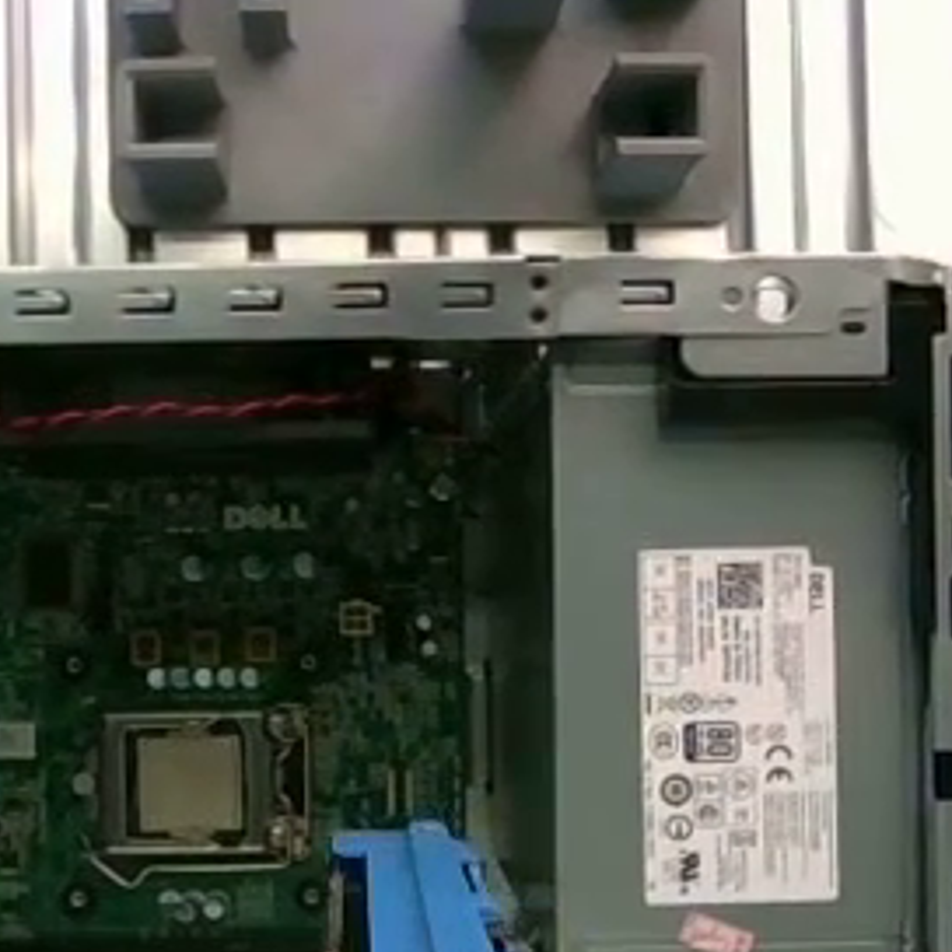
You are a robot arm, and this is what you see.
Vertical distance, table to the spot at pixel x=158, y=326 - 17.1 centimeters
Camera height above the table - 45.7 centimeters
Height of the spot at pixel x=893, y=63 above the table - 0.0 centimeters
